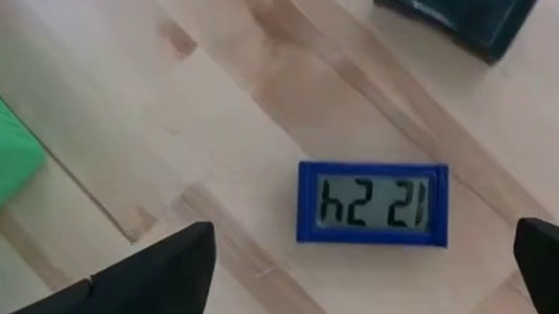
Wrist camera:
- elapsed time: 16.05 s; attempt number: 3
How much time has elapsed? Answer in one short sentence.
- The elapsed time is 16.05 s.
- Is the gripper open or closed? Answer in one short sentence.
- The gripper is open.
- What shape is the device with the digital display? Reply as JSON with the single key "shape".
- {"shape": "rectangular"}
- Estimate the real-world distance between the point at [200, 218] and the small blue clock located at [373, 204]. No need to be exact. Tell me briefly.
- approx 8 cm
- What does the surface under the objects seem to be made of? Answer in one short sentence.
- It seems to be made of wood.
- What depth would a depth sensor at the camera report for the small blue clock located at [373, 204]? No need to be exact. Tell me briefly.
- Depth: 18 cm.
